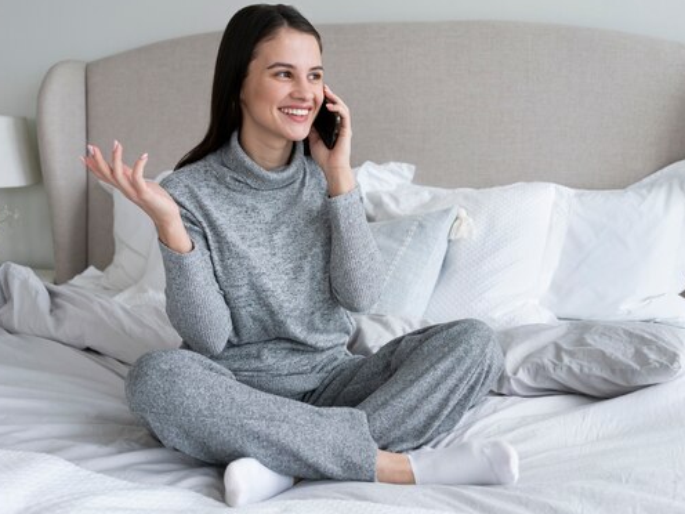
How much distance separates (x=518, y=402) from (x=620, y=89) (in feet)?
3.59

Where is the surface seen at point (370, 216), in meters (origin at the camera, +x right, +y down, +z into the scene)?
(0.07, -0.10, 2.27)

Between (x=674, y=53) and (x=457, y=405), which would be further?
(x=674, y=53)

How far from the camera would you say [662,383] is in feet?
5.36

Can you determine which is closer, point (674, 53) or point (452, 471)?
point (452, 471)

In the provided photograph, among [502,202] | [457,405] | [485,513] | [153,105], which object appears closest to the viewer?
[485,513]

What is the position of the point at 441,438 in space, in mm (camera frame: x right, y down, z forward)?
(164, 301, 1488)

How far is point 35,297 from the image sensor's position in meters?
2.06

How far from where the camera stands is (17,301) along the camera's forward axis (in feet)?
6.78

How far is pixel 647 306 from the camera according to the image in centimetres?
214

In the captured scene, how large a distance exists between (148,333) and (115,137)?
1.10m

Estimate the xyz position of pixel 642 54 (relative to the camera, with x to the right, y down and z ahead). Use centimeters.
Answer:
(78, -53, 233)

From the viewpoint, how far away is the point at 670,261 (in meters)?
2.19

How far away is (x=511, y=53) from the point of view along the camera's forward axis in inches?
95.2

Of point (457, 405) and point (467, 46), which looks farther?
point (467, 46)

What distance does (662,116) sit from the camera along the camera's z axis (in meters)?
2.33

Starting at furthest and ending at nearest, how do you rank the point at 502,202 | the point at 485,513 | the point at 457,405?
1. the point at 502,202
2. the point at 457,405
3. the point at 485,513

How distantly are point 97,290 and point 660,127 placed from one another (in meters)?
1.59

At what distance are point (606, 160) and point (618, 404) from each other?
0.99 metres

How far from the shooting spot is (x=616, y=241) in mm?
2199

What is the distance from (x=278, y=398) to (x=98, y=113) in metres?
1.77

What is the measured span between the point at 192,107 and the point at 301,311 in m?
1.33

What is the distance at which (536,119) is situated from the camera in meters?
2.41
